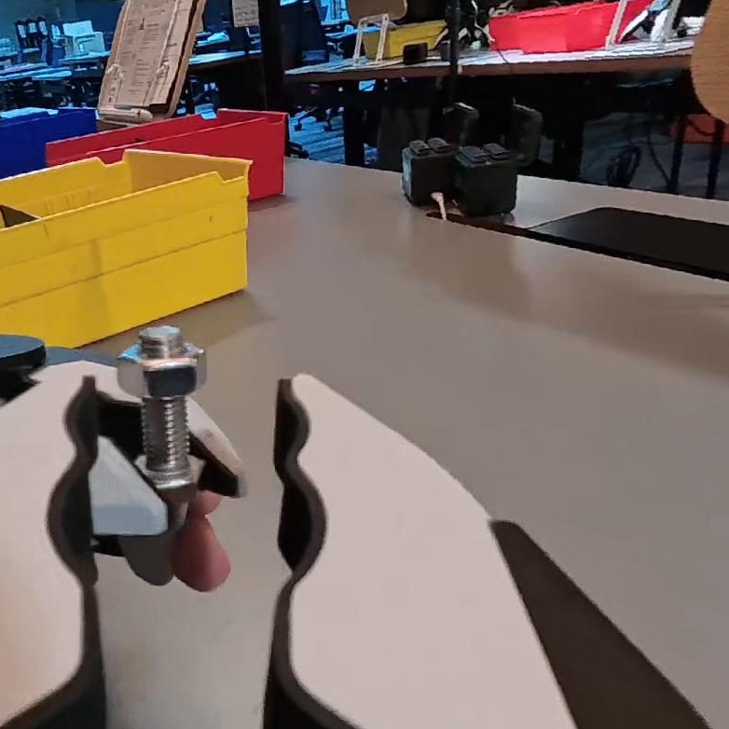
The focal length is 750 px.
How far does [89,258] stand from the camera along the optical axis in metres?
0.51

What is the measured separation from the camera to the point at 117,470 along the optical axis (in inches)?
5.71

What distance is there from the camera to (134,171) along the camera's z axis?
2.386 ft

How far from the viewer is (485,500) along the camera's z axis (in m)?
0.35

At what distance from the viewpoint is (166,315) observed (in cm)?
58.6

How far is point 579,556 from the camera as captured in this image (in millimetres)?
315

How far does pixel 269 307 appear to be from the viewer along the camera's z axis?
23.46 inches

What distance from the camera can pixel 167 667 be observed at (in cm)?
25.5
